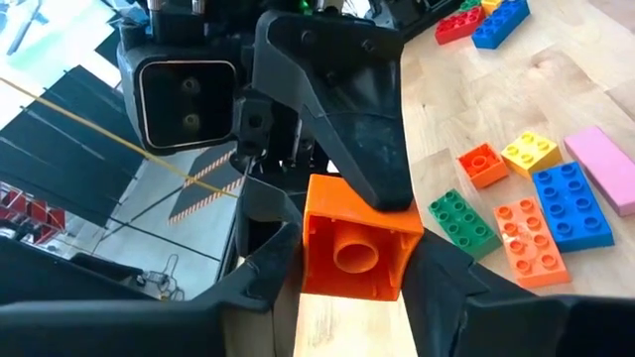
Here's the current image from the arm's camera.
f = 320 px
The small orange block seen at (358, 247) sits 9.5 centimetres from the camera.
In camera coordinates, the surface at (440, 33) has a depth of 47.7 centimetres.
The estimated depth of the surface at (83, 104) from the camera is 456.2 centimetres.
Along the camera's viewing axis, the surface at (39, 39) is 429.0 centimetres out.
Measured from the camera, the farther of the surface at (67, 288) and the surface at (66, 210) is the surface at (66, 210).
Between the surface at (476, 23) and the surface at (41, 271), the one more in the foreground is the surface at (476, 23).
